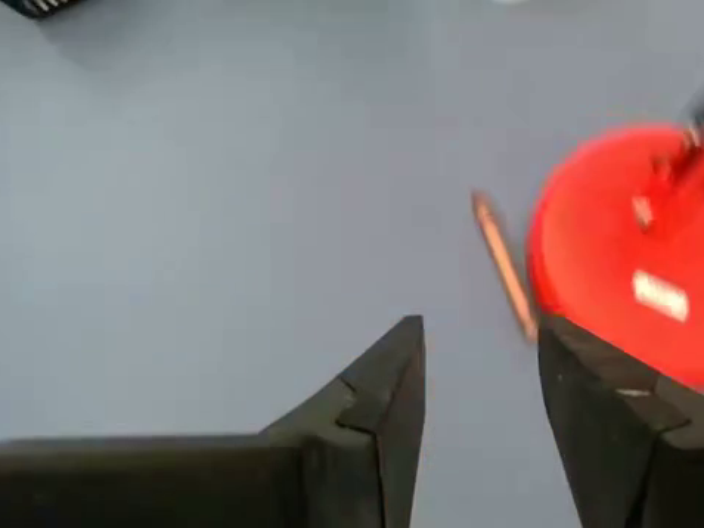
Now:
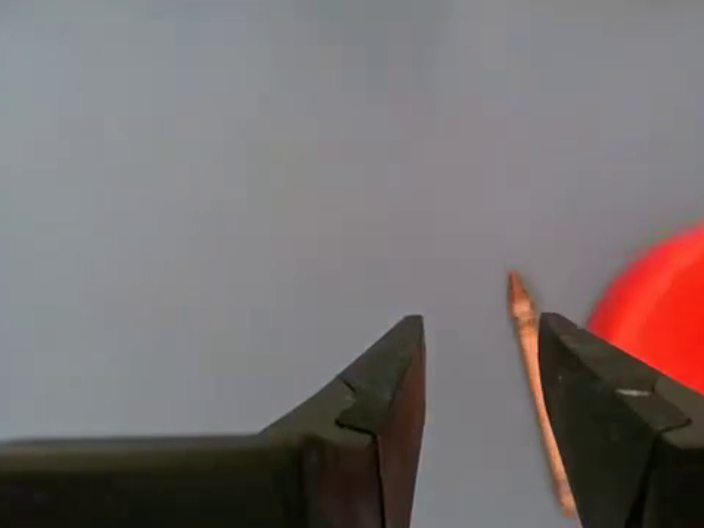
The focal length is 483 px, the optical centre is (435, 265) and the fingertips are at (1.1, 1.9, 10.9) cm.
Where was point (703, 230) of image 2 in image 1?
[598, 142]
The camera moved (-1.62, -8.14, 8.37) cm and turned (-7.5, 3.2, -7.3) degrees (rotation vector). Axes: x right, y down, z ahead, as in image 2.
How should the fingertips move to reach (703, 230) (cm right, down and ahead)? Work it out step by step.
In image 1: (598, 142)
Lens distortion: small
Without the rotation = (598, 142) rotated by (7.5, -3.2, 7.3) degrees = (593, 96)
Parallax in y = 96 - 230 = -134 px
Pixels from centre = 96 - 265 = -169 px
Depth = (focal length · move down - pixels from centre · move ahead) / parallax = (483 · (-8.14) - (-169) · 8.37) / (-134) = (-3931.62 - (-1414.53)) / (-134) = -2517.09 / (-134) = 18.8 cm
Right of the camera = (x - centre x) · depth / focal length = (703 - 435) · 18.8 / 483 = 10.4 cm
Down from the camera = (y - centre y) · depth / focal length = (230 - 265) · 18.8 / 483 = -1.4 cm
From the fingertips = (right, down, depth) - fingertips = (10.4, -1.4, 18.8) - (1.1, 1.9, 10.9) = (9.3, -3.3, 7.9) cm
Would the fingertips close on that exact spot? no
